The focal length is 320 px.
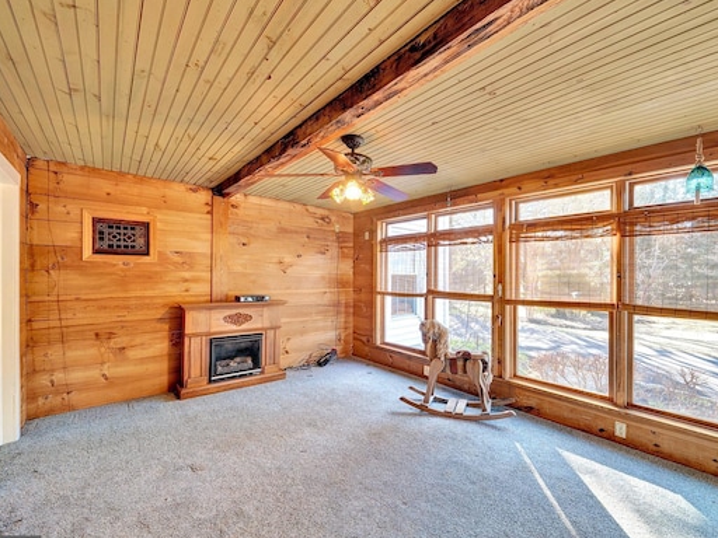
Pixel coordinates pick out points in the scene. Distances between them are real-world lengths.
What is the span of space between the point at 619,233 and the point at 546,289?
82cm

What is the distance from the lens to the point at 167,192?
4086mm

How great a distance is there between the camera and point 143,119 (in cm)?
246

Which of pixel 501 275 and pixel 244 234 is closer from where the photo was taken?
pixel 501 275

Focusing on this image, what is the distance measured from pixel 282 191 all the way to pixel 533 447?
3914 mm

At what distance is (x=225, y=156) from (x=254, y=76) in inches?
58.0

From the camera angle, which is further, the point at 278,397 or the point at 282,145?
the point at 278,397

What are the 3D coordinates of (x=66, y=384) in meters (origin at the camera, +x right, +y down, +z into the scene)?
(-2.89, 1.16, 3.60)

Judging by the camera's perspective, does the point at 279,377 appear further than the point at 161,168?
Yes

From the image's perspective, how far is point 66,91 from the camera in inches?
83.1

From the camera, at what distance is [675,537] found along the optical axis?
5.20 feet

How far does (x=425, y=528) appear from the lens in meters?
1.77

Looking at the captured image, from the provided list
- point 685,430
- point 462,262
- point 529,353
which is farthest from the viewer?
point 462,262

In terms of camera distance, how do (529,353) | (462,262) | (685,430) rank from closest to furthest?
(685,430) → (529,353) → (462,262)

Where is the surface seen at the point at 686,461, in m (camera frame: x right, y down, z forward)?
(2.47, 1.45, 2.17)

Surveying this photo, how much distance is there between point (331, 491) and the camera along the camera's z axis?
2134mm

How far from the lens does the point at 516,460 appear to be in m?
2.35

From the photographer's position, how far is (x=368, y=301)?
524 cm

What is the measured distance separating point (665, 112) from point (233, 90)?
8.89 feet

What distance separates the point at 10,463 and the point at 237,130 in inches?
115

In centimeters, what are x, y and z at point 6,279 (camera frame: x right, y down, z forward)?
(-281, 8, 295)

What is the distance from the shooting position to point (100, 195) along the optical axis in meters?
3.73

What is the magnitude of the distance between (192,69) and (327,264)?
12.0ft
